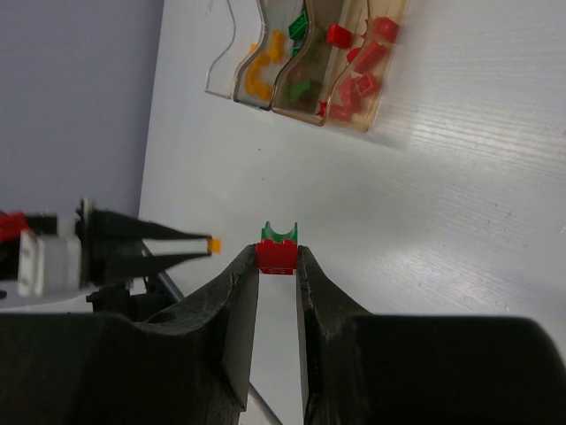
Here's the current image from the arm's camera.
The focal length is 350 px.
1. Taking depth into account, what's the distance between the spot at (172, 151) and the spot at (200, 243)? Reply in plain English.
Approximately 39 centimeters.
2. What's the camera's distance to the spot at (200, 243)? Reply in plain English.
It's about 39 centimeters away.
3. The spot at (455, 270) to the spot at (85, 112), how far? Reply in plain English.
It comes to 83 centimeters.
